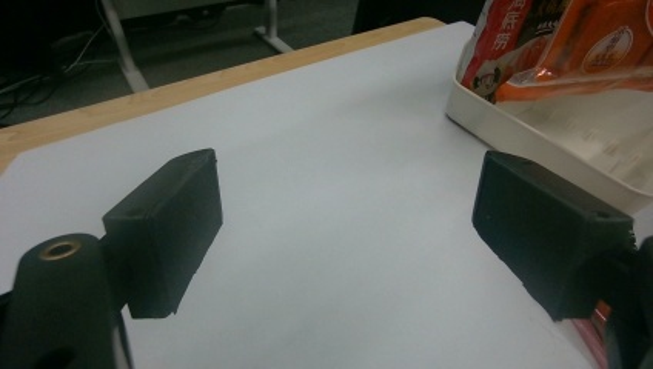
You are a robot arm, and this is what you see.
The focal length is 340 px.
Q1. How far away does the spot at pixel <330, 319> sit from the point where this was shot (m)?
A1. ~0.237 m

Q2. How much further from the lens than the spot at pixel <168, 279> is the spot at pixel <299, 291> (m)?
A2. ~0.178 m

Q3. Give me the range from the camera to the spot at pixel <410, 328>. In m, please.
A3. ~0.238 m

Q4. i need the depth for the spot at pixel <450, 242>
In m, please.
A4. ~0.292 m

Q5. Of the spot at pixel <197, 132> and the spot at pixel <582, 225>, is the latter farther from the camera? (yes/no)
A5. No

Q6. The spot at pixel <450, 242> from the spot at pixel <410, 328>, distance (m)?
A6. ~0.090 m

